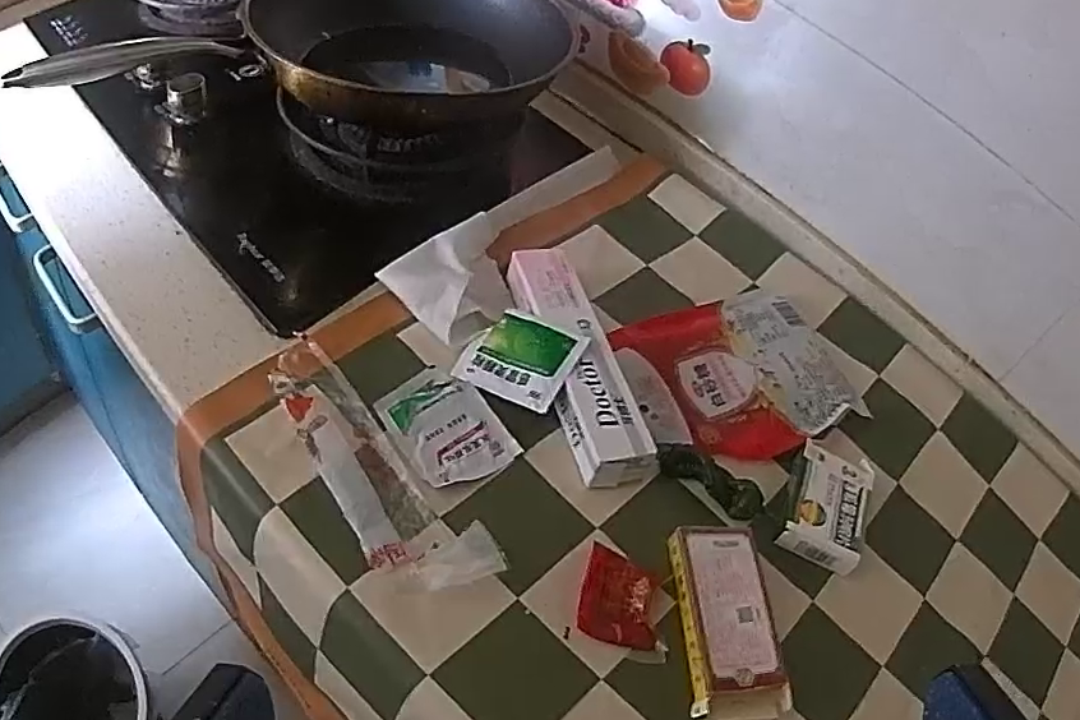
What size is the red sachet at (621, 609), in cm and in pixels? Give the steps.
Real size ~ 5.9 cm
Opposite edges: (614, 647), (632, 562)
Size in the image = sqrt((632 - 614)**2 + (647 - 562)**2) = 87 px
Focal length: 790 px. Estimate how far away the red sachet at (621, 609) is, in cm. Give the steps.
Distance from the camera = focal length * real size / size in the image = 790 * 5.9 / 87 = 53.6 cm
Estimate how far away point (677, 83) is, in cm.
75.9
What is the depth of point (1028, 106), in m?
0.545
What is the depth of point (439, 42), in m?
0.722
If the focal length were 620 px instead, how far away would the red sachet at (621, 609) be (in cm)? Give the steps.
Distance from the camera = focal length * real size / size in the image = 620 * 5.9 / 87 = 42.0 cm
